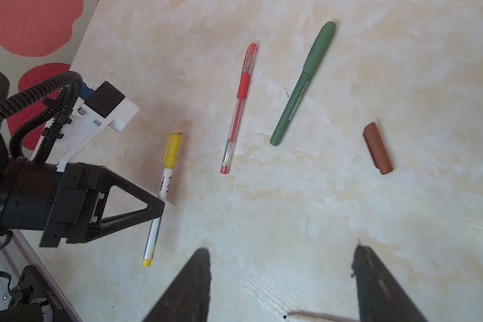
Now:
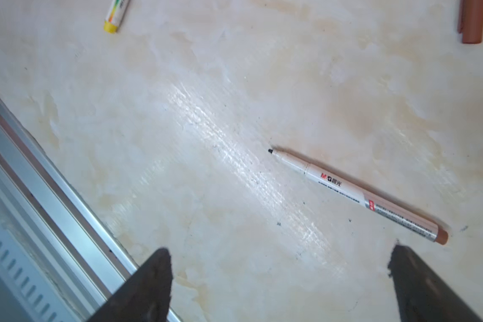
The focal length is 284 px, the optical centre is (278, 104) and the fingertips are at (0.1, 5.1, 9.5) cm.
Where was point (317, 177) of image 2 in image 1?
out of view
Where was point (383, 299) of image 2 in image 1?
out of view
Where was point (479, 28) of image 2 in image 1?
[387, 160]
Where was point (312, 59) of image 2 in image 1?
[293, 224]
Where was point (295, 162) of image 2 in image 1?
[305, 321]
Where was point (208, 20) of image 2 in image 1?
[221, 222]
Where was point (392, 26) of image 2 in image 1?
[335, 180]
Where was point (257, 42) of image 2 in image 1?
[255, 226]
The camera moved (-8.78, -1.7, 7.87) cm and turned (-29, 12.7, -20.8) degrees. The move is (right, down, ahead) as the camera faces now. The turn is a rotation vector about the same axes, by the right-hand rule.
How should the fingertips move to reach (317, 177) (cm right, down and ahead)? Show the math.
Same point in image 1: out of view, so can't triangulate
Depth by eye ≈ 20.6 cm
Right of the camera ≈ 2.8 cm
Down from the camera ≈ 5.0 cm
From the fingertips = (right, down, depth) - fingertips = (2.8, 5.0, 20.6) - (0.1, 5.1, 9.5) = (2.7, -0.1, 11.1) cm
Would closing now pinch that exact spot? no
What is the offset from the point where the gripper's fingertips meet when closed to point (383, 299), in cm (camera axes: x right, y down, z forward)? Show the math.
Same point in image 1: out of view, so can't triangulate
Depth by eye ≈ 20.8 cm
Right of the camera ≈ 7.7 cm
Down from the camera ≈ 13.4 cm
From the fingertips = (right, down, depth) - fingertips = (7.7, 13.4, 20.8) - (0.1, 5.1, 9.5) = (7.6, 8.3, 11.3) cm
Would closing now pinch that exact spot? no
